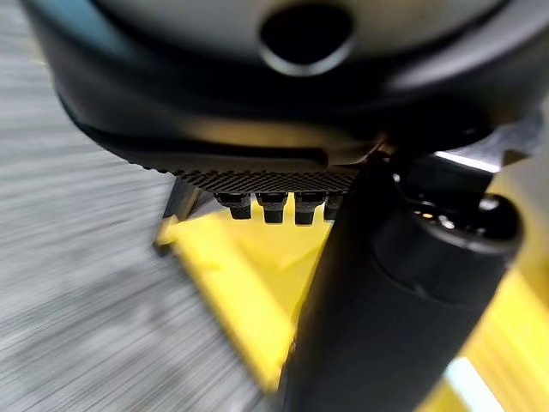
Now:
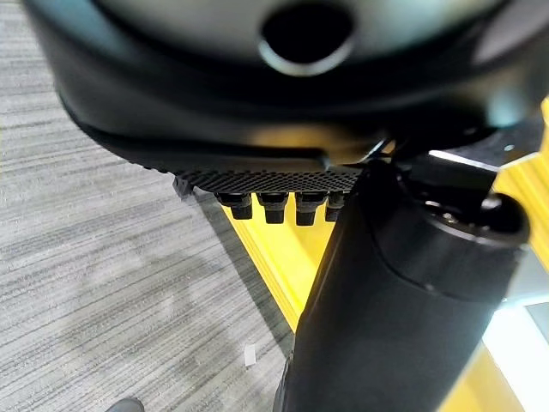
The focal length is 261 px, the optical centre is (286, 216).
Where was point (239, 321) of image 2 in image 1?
[219, 383]
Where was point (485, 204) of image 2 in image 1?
on the gripper
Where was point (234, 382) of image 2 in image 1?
out of view
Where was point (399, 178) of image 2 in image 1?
on the gripper
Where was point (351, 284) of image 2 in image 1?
on the gripper
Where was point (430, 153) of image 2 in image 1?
moved
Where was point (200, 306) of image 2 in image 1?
[179, 373]
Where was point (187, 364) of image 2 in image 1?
out of view
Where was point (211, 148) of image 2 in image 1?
on the gripper
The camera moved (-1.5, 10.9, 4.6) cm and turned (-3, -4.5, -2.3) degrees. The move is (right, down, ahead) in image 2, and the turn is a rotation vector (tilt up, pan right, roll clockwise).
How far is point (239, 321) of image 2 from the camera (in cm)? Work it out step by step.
In image 1: (219, 383)
Lens distortion: small
Without the rotation = (219, 383) rotated by (3, 4.5, 2.3) degrees = (236, 359)
Parallax in y = 359 - 321 = 38 px
Pixels from centre = 359 - 216 = 143 px
Depth = (focal length · move down - pixels from centre · move ahead) / parallax = (261 · 10.9 - 143 · 4.6) / 38 = (2844.9 - 657.8) / 38 = 2187.1 / 38 = 57.6 cm
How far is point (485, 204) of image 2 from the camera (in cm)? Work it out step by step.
In image 1: it moves with the camera, so can't triangulate
Estimated depth ≈ 5.6 cm
